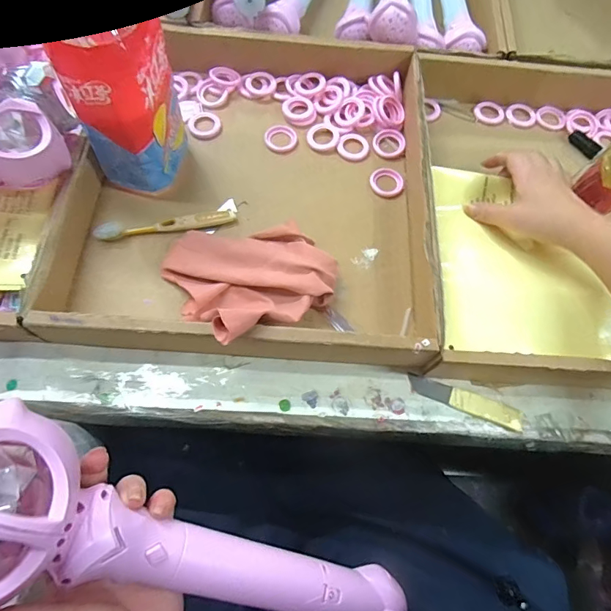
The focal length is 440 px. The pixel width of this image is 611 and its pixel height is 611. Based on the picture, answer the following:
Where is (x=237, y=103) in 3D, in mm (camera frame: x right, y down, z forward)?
(-82, -245, 533)

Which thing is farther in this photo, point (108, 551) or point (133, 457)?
point (133, 457)

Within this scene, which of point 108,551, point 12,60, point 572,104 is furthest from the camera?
point 572,104

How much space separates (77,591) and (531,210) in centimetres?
46.8

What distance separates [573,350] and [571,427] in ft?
0.23

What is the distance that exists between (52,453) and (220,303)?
8.42 inches

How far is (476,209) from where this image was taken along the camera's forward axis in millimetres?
475

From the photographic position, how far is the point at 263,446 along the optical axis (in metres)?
0.53

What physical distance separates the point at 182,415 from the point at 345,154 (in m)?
0.33

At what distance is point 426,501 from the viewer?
1.584ft

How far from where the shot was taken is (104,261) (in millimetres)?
434

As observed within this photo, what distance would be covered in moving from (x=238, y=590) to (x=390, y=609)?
0.438 ft

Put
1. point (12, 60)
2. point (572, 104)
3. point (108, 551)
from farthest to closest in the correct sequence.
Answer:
point (572, 104), point (12, 60), point (108, 551)

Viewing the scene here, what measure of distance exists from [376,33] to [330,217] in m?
0.23

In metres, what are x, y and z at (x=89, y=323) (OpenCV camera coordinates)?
(-0.174, 0.014, 0.354)

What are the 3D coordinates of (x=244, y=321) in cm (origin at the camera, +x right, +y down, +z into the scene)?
(-4.8, 1.2, 34.7)

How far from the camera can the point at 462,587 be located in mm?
378

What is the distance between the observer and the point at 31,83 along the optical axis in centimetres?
38.2

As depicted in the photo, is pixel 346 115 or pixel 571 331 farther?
pixel 346 115

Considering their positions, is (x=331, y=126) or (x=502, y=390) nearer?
(x=502, y=390)

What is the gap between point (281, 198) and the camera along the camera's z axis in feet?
1.57

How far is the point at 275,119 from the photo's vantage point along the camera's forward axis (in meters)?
0.52

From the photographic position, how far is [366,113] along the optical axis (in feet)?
1.70
